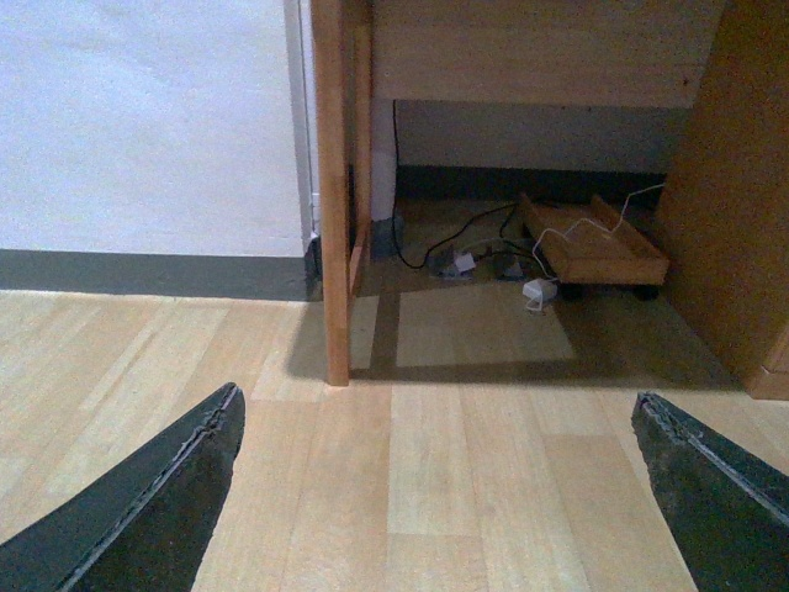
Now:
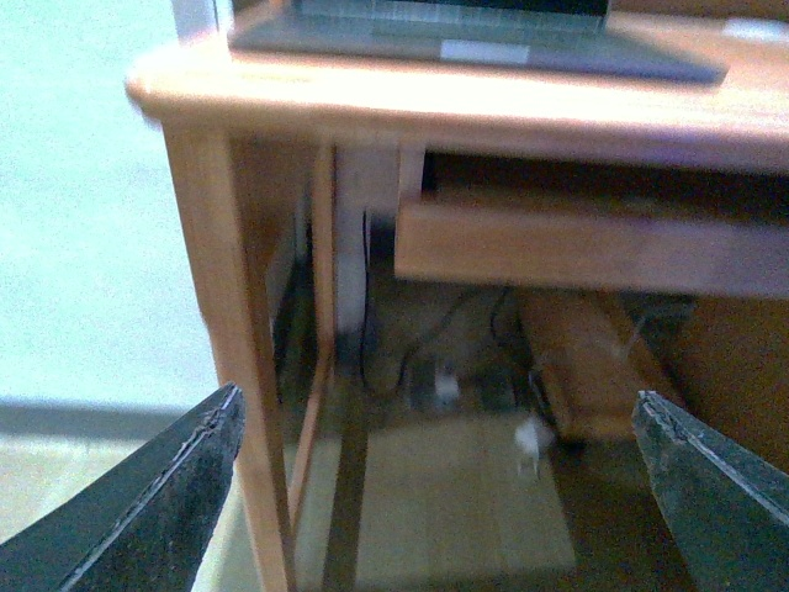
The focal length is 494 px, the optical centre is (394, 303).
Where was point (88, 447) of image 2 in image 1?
hidden
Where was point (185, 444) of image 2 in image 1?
on the gripper
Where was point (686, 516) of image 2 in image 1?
on the gripper
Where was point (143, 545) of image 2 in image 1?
on the gripper
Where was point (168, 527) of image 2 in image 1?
on the gripper
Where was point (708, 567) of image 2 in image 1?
on the gripper
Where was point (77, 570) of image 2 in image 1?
on the gripper
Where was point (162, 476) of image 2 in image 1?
on the gripper
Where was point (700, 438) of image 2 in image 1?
on the gripper
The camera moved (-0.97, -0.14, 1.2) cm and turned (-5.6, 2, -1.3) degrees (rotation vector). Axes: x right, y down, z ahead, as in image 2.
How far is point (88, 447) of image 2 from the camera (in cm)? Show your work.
In image 1: hidden, so can't triangulate
Estimated depth ≈ 90.8 cm
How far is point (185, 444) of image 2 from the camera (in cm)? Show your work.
In image 1: it moves with the camera, so can't triangulate
Estimated depth ≈ 7.8 cm
